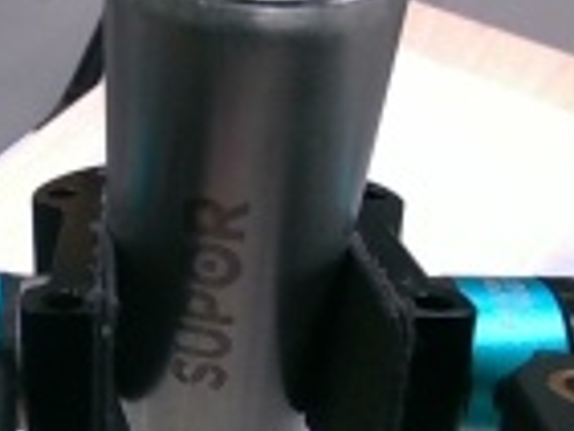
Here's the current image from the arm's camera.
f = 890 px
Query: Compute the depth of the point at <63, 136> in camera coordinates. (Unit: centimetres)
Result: 63.4 cm
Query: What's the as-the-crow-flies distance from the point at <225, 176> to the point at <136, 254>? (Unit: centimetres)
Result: 1.4 cm
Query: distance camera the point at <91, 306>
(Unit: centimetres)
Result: 7.6 cm
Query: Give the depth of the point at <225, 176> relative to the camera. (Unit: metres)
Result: 0.081 m
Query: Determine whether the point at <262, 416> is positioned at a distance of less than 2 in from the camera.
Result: No
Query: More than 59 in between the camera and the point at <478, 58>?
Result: No
